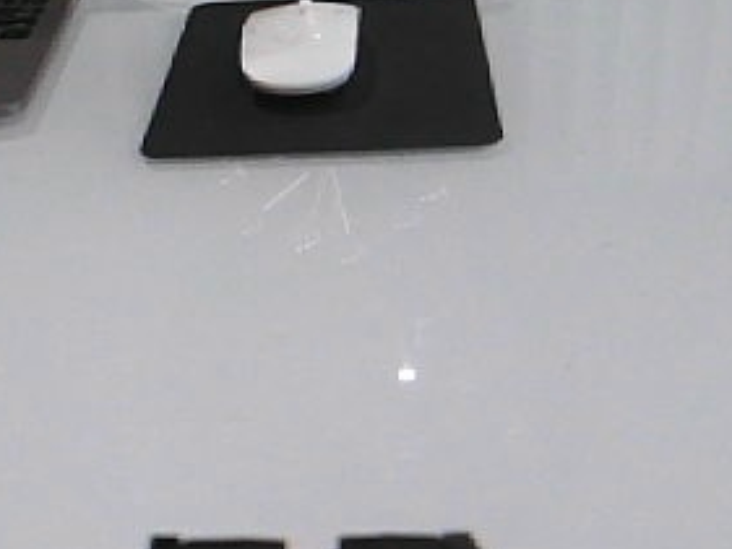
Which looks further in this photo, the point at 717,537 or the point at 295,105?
the point at 295,105

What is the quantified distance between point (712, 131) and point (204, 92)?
0.789 ft

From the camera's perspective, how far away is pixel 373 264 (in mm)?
488

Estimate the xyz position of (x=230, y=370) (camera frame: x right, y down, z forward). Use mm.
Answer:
(-46, 33, 431)

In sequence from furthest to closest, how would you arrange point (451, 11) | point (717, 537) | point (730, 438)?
point (451, 11) → point (730, 438) → point (717, 537)

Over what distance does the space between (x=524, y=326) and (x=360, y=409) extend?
0.073m

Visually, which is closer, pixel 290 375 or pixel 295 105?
pixel 290 375

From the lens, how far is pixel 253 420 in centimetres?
40.8

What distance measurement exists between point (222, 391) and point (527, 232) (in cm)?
15.0

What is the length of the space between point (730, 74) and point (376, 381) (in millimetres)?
301

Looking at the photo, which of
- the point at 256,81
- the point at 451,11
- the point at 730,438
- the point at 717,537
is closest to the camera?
the point at 717,537

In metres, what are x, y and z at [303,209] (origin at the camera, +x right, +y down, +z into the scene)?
(-0.026, -0.027, 0.529)

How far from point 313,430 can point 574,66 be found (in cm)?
31.5

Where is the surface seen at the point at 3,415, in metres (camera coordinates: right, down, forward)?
(-0.119, 0.046, 0.414)

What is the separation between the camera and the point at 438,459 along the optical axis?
38.9cm

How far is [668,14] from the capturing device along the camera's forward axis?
2.308ft

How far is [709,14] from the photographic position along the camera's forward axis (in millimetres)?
701

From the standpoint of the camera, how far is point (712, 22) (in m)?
0.690

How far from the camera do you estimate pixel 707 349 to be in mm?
435

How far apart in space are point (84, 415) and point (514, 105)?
0.937ft

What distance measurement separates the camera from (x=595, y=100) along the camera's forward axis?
0.611 meters

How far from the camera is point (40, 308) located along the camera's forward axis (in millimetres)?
470

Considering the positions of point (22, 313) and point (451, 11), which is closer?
point (22, 313)
